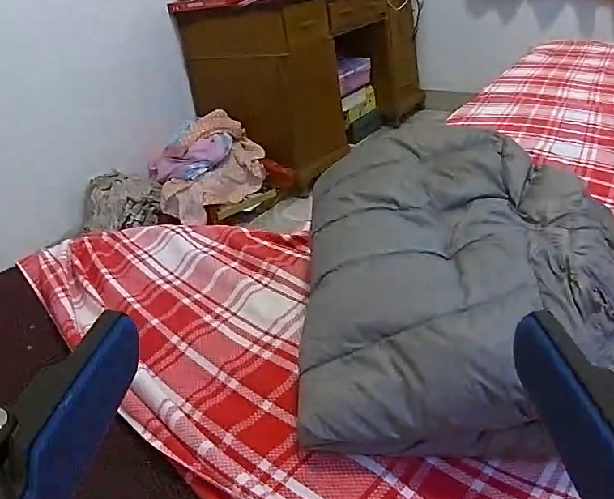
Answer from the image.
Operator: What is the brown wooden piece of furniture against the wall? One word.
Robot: Desk
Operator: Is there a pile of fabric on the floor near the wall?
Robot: Yes, there is.
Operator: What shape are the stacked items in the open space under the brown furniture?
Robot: They're rectangular and box-like.
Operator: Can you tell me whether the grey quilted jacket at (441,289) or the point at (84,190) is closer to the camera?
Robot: The grey quilted jacket at (441,289)
